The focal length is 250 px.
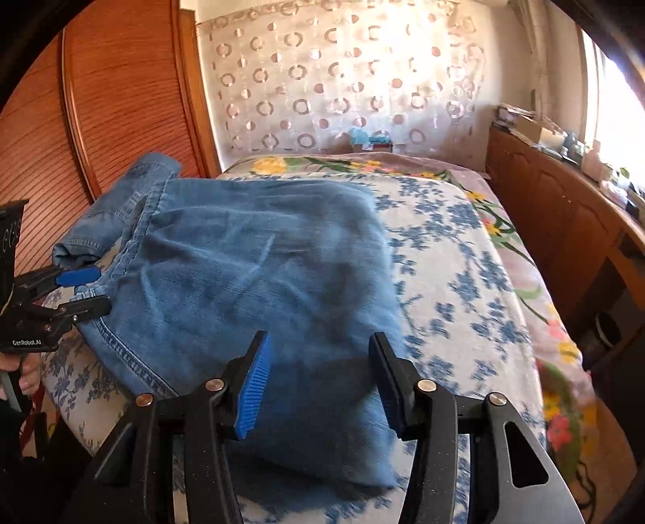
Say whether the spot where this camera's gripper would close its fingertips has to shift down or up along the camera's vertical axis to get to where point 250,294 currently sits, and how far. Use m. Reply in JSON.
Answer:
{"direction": "up", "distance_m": 0.024}

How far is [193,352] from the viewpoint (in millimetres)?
141

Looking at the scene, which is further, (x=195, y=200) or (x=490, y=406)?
(x=195, y=200)

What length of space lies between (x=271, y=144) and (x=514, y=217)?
193.1cm

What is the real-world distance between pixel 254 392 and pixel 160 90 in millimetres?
1343

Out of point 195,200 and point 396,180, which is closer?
point 195,200

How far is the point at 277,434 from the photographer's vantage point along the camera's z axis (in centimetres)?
10.3

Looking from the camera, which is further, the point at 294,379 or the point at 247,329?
the point at 247,329

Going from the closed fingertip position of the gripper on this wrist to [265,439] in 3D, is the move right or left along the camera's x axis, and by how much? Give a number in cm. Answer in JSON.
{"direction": "left", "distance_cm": 2.8}

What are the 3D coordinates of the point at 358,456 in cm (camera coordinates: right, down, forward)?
(1.7, 8.1, 9.1)

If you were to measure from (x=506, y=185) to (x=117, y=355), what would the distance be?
1925 mm

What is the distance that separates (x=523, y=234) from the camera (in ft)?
3.67

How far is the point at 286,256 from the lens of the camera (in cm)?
19.4

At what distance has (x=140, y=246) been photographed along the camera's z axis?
22.5 cm

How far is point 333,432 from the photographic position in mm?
100

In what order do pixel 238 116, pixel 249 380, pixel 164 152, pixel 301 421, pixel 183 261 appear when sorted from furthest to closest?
pixel 238 116 → pixel 164 152 → pixel 183 261 → pixel 301 421 → pixel 249 380

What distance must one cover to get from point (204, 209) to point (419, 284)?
231 millimetres

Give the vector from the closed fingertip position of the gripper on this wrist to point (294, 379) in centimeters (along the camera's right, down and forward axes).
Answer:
(-1.4, 1.8, -0.6)

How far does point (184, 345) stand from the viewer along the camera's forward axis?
0.14 m

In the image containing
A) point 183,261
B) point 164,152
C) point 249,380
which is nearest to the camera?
point 249,380

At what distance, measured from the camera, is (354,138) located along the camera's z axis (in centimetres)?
168.6

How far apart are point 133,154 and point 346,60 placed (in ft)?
5.09

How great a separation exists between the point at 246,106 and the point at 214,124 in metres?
0.37

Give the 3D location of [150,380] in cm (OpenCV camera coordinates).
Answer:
(-10.9, 6.7, 12.4)

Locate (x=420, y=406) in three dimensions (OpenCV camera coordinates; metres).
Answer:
(0.033, 0.043, 0.070)

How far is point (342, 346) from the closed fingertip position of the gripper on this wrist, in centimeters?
1.2

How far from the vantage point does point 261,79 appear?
1.50 metres
